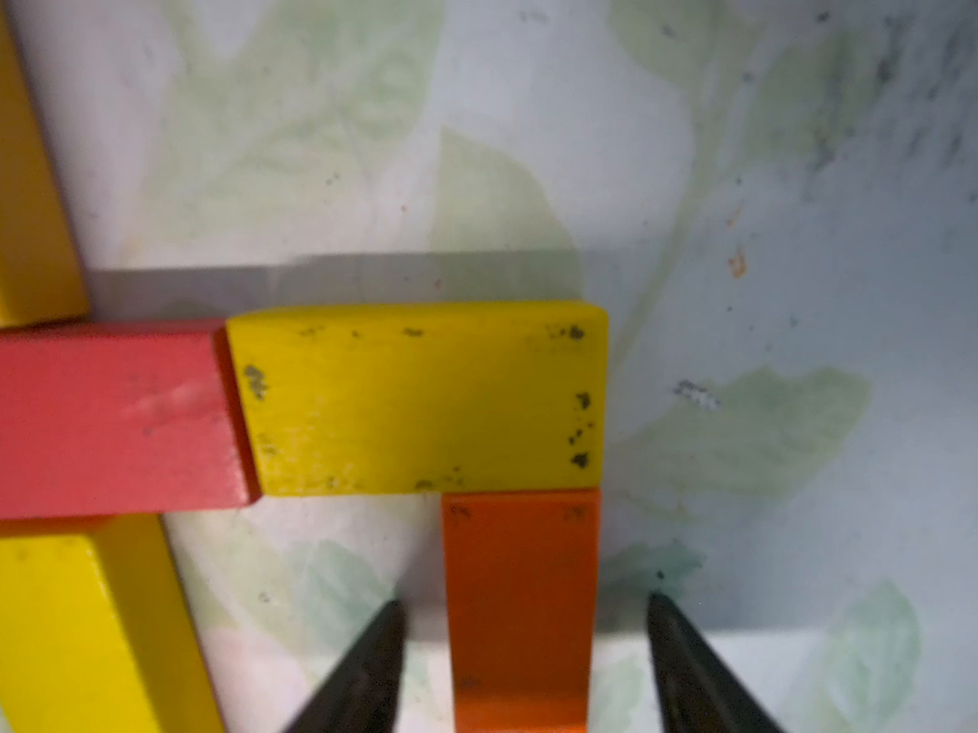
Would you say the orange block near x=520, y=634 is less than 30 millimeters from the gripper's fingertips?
Yes
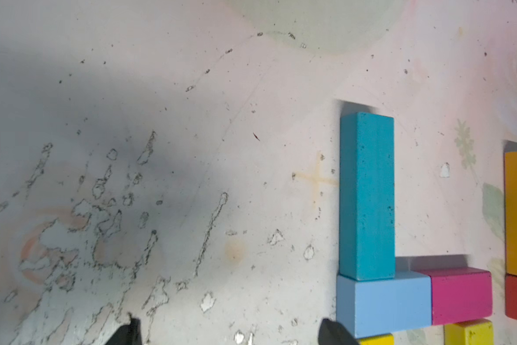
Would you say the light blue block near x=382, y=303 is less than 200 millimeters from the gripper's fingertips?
Yes
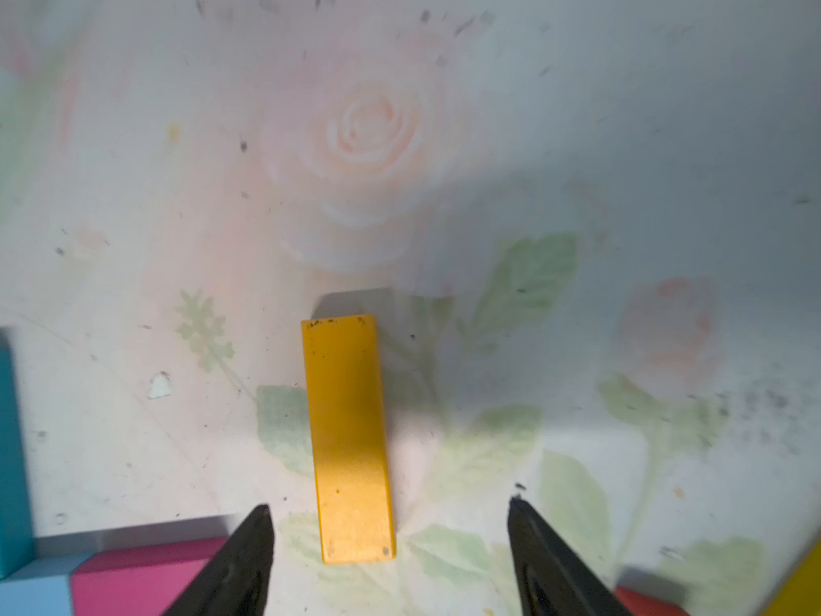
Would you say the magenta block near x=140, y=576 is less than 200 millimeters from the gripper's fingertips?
Yes
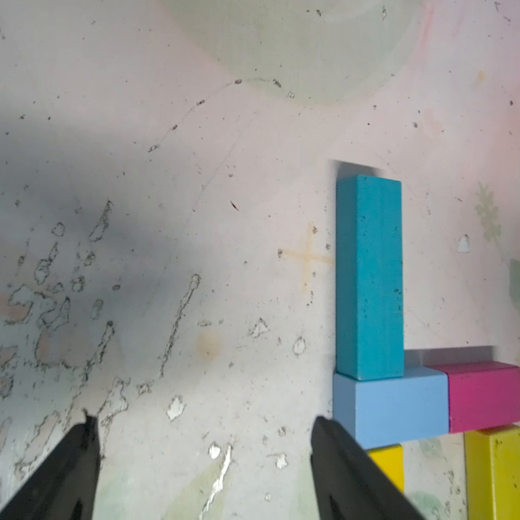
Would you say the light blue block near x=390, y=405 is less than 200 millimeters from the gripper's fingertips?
Yes
